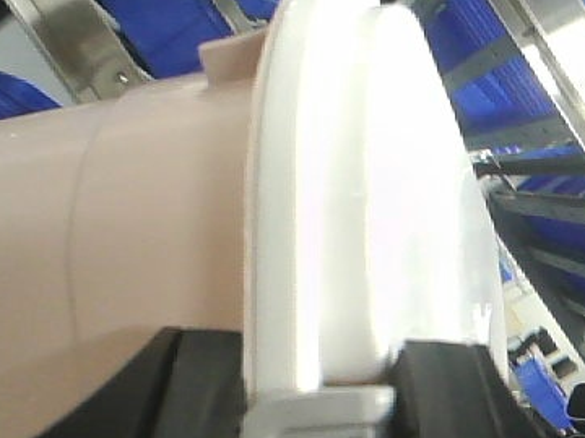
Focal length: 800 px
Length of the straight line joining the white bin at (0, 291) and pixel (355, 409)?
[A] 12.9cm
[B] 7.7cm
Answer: [B]
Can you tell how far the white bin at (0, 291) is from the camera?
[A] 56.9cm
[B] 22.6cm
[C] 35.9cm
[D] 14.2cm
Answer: [D]
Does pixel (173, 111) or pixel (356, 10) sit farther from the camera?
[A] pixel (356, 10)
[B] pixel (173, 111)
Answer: [B]
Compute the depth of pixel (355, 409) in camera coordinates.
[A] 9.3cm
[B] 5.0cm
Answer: [A]
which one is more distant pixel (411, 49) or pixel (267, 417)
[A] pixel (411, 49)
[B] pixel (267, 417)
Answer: [A]
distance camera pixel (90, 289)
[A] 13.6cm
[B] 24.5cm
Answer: [A]
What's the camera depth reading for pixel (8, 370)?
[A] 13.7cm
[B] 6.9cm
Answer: [A]
